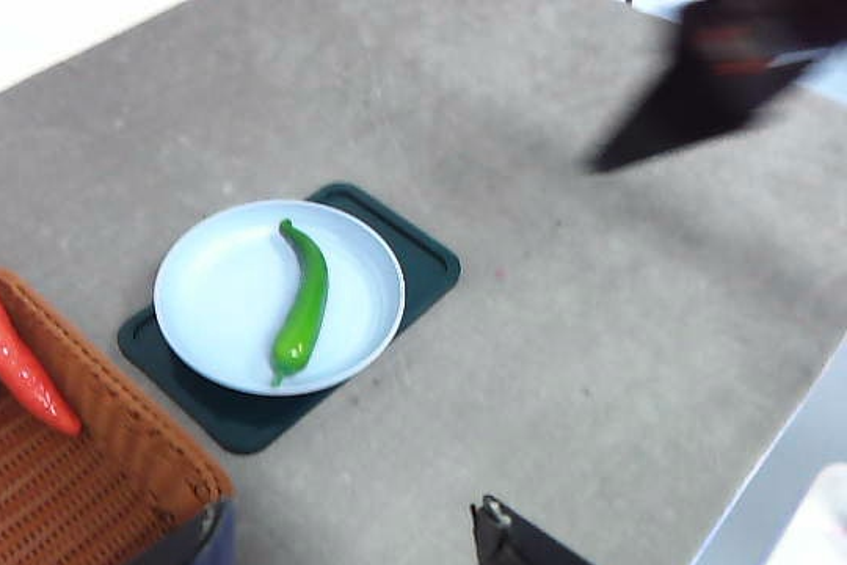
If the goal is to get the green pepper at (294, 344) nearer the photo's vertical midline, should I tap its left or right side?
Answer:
left
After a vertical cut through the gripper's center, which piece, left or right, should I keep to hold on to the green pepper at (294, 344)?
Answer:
left
